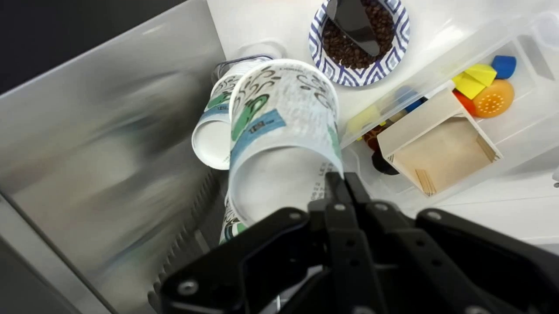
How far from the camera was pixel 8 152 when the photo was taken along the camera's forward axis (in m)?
0.226

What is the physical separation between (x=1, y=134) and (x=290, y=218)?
0.225 meters

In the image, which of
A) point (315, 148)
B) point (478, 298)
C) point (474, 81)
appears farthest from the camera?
point (474, 81)

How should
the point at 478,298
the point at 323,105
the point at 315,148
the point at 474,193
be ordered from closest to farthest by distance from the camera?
1. the point at 478,298
2. the point at 315,148
3. the point at 323,105
4. the point at 474,193

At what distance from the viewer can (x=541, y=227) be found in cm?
70.1

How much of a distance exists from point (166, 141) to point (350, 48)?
1.063ft

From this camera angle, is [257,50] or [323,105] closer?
[323,105]

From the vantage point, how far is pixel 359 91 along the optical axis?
1.881ft

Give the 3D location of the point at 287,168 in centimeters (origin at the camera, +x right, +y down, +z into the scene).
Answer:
(0.3, 0.6, 16.7)

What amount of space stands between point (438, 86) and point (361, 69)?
12.2cm

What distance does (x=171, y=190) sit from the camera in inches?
16.22

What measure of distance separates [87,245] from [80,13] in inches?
8.07

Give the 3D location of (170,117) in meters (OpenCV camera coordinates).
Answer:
(-0.142, -0.053, 0.411)

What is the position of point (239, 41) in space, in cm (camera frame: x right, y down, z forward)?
(-7.3, -20.0, 54.7)

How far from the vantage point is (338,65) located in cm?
53.8

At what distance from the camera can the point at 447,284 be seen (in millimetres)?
77

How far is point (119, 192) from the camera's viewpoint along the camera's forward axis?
1.095ft

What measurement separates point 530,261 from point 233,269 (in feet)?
0.287

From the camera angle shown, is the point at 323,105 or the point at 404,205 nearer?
the point at 323,105

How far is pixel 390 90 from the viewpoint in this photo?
56.5 centimetres

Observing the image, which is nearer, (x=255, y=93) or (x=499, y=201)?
(x=255, y=93)

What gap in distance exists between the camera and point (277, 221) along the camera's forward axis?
0.381ft

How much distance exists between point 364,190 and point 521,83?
0.539 meters
